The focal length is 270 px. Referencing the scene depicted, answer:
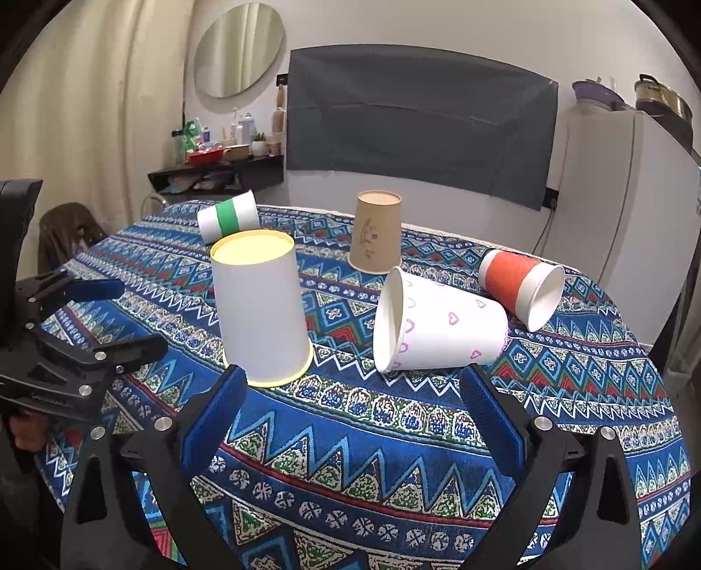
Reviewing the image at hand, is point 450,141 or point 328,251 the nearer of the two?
point 328,251

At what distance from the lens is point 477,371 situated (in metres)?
0.097

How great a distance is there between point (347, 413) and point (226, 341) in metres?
0.095

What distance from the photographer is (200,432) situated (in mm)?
65

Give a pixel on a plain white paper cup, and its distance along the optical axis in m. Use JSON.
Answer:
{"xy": [261, 307], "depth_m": 0.149}

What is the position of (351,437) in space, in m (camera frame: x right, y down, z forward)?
(0.001, 0.089, 0.148)

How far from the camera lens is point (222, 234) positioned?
14.22 inches

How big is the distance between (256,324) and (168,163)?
4.794 ft

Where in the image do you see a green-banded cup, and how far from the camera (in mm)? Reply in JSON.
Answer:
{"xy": [227, 216], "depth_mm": 353}

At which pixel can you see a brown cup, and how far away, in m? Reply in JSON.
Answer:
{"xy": [376, 233], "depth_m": 0.296}

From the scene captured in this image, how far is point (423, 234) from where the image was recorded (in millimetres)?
459

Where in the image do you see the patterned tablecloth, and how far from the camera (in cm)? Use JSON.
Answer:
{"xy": [351, 420], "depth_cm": 15.9}

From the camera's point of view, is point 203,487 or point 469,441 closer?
point 203,487

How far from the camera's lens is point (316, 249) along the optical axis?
376 mm

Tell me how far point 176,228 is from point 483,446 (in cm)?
56.8

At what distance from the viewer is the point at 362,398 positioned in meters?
0.175

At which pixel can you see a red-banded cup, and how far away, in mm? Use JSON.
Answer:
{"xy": [519, 283], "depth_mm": 236}

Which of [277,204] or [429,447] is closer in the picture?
[429,447]

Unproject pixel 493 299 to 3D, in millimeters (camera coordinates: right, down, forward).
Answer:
(175, 9, 292)

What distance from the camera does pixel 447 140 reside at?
2.937 ft

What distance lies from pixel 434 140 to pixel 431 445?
3.518 feet

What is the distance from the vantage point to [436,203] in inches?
41.00
